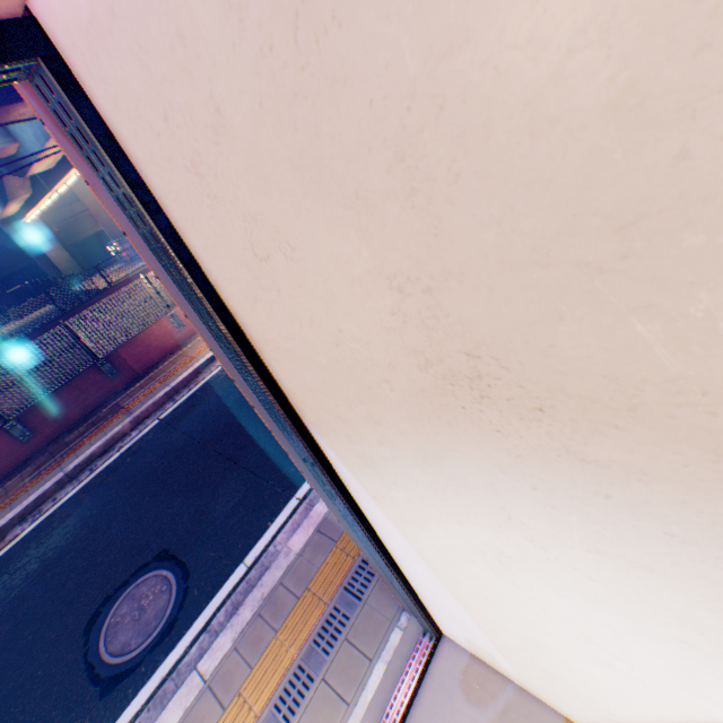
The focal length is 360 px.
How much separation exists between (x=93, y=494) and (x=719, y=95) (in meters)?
9.36

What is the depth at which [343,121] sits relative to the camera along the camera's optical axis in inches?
23.8

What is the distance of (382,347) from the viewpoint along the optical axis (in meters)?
0.96

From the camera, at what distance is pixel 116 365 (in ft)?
32.9

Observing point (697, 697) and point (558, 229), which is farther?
point (697, 697)

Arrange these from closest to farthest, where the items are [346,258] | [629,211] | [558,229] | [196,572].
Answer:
[629,211]
[558,229]
[346,258]
[196,572]

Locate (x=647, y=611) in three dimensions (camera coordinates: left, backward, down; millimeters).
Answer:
(-834, -1053, 729)

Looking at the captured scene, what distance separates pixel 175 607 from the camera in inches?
180

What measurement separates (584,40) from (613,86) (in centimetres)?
6

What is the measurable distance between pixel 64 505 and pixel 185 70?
927cm

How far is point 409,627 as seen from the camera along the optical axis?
3.29 m

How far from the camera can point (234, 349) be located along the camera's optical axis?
143 centimetres

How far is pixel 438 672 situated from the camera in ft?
9.75

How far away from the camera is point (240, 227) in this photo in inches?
38.3

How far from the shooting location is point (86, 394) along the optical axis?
9.59 metres

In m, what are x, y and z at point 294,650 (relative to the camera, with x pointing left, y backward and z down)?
(0.65, -3.49, 2.79)

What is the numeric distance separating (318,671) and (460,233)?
161 inches

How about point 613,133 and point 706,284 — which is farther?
point 706,284

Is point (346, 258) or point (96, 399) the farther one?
point (96, 399)

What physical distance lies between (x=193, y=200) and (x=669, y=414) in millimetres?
1201

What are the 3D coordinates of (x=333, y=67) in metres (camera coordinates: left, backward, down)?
(0.04, -0.56, -0.45)

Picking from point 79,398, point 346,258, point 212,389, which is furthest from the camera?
point 79,398

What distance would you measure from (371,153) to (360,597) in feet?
13.4
